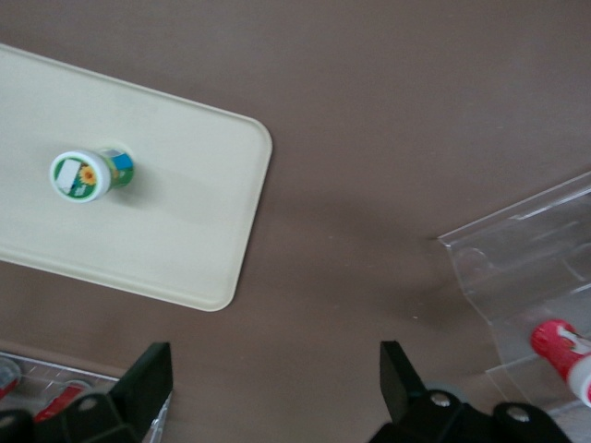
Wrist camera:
Estimate depth: the tray at (185, 231). Use millimeters. No need to be exact. Just the number.
472
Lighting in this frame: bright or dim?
Dim
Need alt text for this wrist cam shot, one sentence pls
A robot gripper hovers over a brown surface with a pale tray and clear plastic holders around it.
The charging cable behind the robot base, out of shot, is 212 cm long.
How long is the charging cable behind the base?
The charging cable is 212 cm long.
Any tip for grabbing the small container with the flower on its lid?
Grip it gently around its round sides so it doesn't roll away.
